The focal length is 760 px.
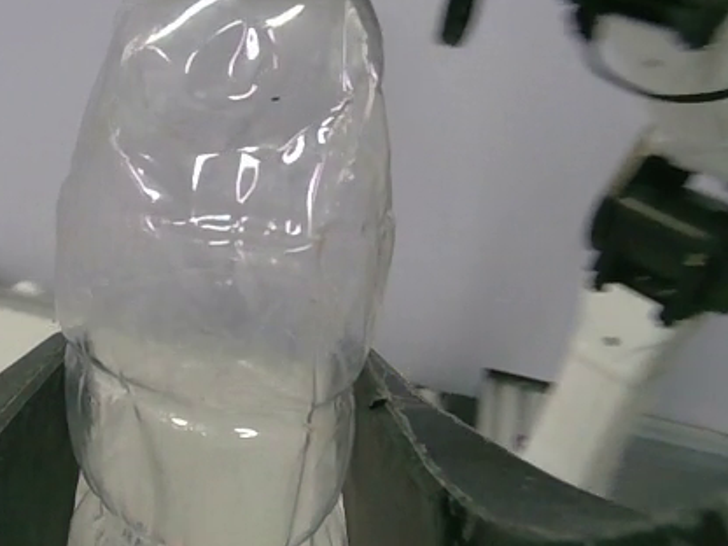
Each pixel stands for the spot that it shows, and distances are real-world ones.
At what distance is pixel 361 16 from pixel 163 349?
54 millimetres

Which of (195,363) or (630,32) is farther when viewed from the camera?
(630,32)

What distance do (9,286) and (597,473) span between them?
805mm

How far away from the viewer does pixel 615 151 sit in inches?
30.38

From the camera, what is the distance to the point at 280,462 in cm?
10.9

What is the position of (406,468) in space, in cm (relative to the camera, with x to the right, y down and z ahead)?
(0.5, 2.2, 8.8)

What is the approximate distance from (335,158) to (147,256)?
1.11 inches

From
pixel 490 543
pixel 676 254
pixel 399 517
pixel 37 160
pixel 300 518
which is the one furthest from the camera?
pixel 37 160

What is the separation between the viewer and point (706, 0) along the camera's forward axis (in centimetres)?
28.9

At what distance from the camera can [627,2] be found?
12.29 inches

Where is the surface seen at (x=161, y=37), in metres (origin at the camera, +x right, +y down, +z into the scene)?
(-0.026, -0.031, 0.096)

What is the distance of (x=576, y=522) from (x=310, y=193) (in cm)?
5.2

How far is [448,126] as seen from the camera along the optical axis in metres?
0.786

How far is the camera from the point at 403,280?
889 millimetres

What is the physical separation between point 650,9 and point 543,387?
679mm

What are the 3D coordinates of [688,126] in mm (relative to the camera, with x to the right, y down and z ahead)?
(162, -75, 415)

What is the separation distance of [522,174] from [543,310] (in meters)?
0.168

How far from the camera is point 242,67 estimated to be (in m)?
0.097

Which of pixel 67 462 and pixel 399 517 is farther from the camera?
pixel 67 462

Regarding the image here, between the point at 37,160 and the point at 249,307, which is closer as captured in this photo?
the point at 249,307

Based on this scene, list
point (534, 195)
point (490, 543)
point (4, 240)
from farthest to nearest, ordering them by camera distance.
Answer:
point (4, 240) → point (534, 195) → point (490, 543)

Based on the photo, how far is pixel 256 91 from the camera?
98 millimetres

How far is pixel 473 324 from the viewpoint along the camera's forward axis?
906 mm
